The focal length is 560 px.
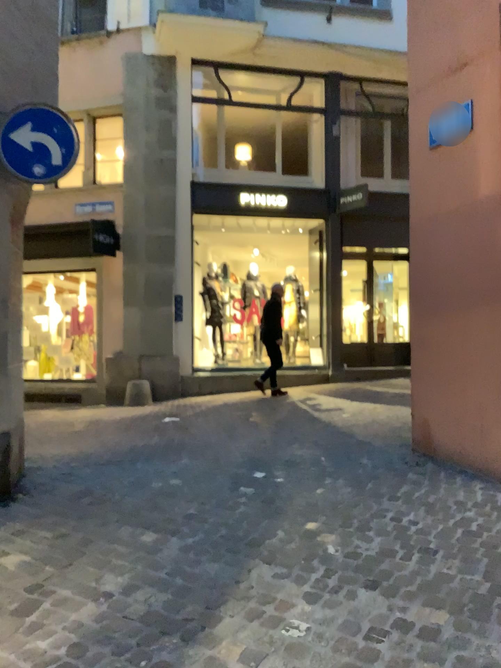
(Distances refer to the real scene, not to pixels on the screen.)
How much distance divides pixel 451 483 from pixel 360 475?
0.62 meters

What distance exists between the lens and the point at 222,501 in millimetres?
3527

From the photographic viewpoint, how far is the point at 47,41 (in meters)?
4.30

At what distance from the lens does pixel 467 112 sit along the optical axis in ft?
12.8

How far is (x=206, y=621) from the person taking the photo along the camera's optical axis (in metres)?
2.25

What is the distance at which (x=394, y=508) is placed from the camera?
328 cm

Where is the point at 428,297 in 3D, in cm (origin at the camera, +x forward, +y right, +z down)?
(429, 137, -22)

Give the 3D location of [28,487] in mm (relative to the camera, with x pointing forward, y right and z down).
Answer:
(3863, -1528, 1116)

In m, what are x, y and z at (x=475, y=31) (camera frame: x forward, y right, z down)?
(3.84, 1.55, -2.03)

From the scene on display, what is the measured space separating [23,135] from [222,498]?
9.03 feet

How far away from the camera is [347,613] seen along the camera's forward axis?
224 cm

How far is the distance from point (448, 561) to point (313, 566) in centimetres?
63

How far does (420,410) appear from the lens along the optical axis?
4398mm

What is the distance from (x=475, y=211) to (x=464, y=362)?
1.04 metres

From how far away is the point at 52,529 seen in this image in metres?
3.21

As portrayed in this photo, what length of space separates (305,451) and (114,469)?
1.56 meters

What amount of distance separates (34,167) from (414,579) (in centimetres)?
339

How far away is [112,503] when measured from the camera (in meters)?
3.55
